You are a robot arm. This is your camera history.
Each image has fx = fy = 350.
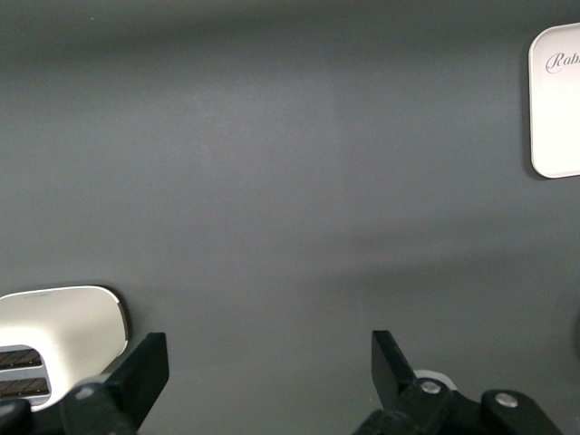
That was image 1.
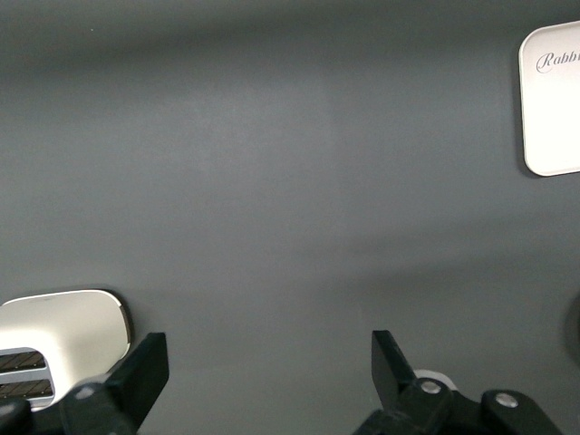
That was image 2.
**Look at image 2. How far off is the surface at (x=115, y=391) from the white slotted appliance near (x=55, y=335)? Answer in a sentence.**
The segment joining the white slotted appliance near (x=55, y=335) and the surface at (x=115, y=391) has a length of 17.3in.

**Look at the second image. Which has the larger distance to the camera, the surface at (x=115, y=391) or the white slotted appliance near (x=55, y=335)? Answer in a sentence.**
Checking the surface at (x=115, y=391) against the white slotted appliance near (x=55, y=335), the farther from the camera turns out to be the white slotted appliance near (x=55, y=335).

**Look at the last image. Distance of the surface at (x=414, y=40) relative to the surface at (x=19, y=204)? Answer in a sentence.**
The estimated distance from the surface at (x=414, y=40) to the surface at (x=19, y=204) is 27.7in.

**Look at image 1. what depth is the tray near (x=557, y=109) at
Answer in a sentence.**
The distance from the camera to the tray near (x=557, y=109) is 21.1in.

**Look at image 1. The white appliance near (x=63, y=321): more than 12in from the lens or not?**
yes

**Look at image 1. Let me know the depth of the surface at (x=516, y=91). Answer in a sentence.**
Judging by eye, the surface at (x=516, y=91) is 21.0in from the camera.

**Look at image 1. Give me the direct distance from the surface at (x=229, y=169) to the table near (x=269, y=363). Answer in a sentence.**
The estimated distance from the table near (x=269, y=363) to the surface at (x=229, y=169) is 13.6in.

